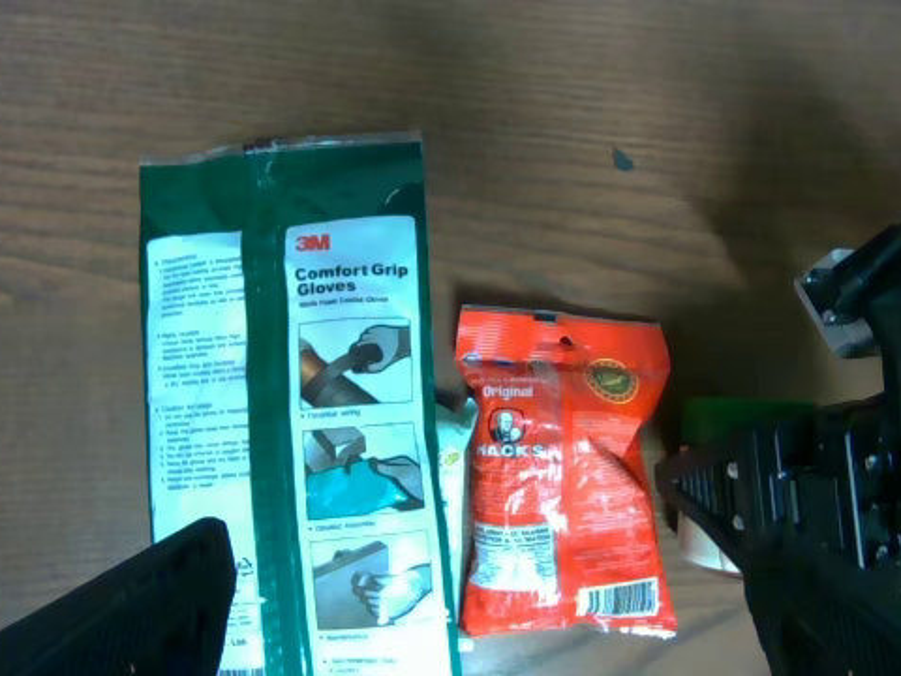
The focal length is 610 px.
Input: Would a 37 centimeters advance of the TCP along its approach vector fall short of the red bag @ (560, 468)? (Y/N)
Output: N
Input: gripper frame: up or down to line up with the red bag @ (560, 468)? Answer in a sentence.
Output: For pointing at the red bag @ (560, 468), the required vertical shift in the tool frame is down.
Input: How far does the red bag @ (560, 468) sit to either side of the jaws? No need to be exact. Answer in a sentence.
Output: The sideways correction needed to align the end effector with the red bag @ (560, 468) is 4 centimeters right.
